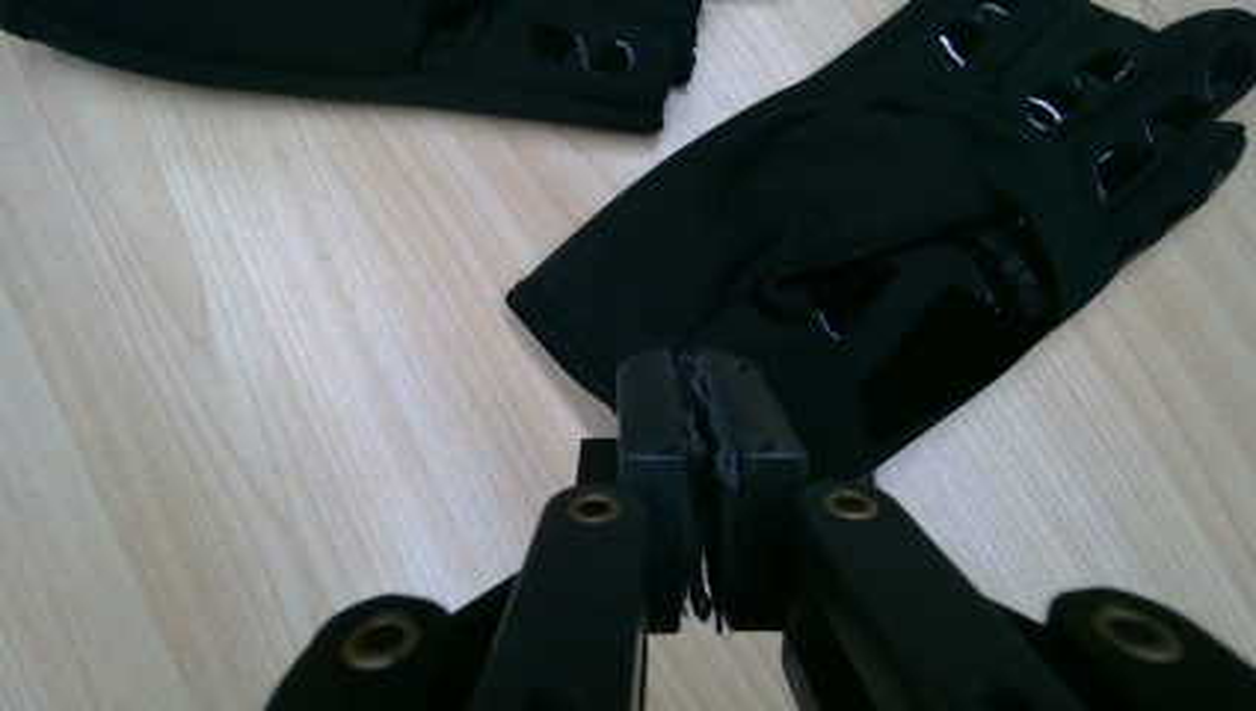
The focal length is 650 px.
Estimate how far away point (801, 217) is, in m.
0.173
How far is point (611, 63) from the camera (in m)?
0.177
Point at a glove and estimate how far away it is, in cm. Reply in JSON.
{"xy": [869, 238], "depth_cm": 16.7}
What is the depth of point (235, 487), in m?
0.165
